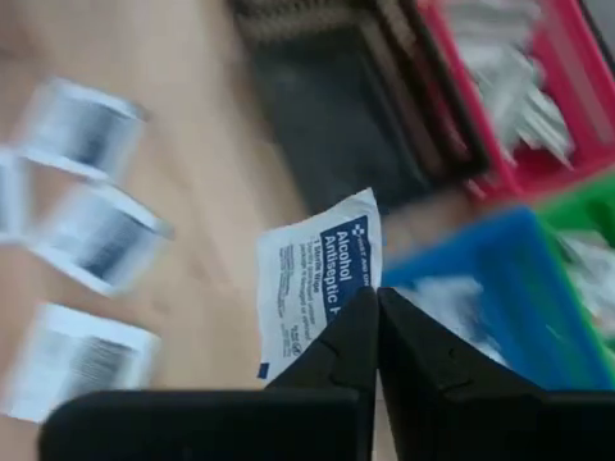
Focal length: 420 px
<question>Depth reading at pixel (x=432, y=145)?</question>
<answer>around 26.4 cm</answer>
<question>Could you estimate how far pixel (x=73, y=153) is from the camera?</question>
<answer>around 24.1 cm</answer>
<question>What is the distance between pixel (x=229, y=348) and pixel (x=432, y=145), measured point to point?</question>
<answer>around 17.5 cm</answer>
<question>what is distance of pixel (x=291, y=142) to the camera</question>
<answer>around 26.6 cm</answer>
